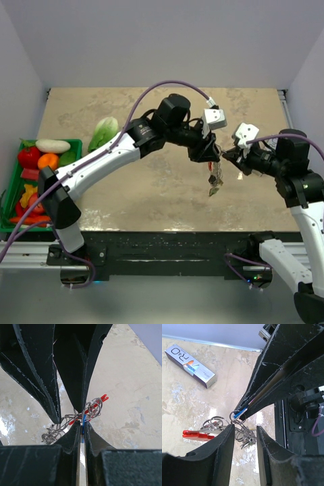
Looking through the camera, the blue-tagged key near (240, 413) is about 14.3 cm away.
In the left-right direction, the blue-tagged key near (240, 413) is displaced from the claw by 0.5 cm left.
